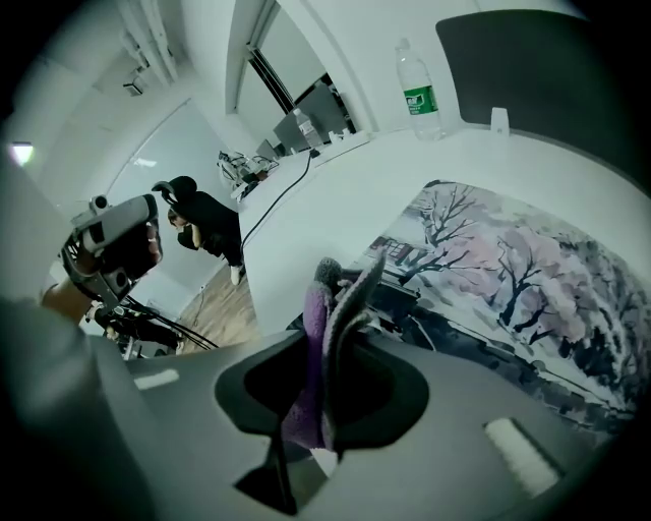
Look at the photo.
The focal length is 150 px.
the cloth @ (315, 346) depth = 4in
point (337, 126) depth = 22in
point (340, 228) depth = 9in
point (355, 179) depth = 12in
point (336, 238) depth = 8in
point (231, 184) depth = 55in
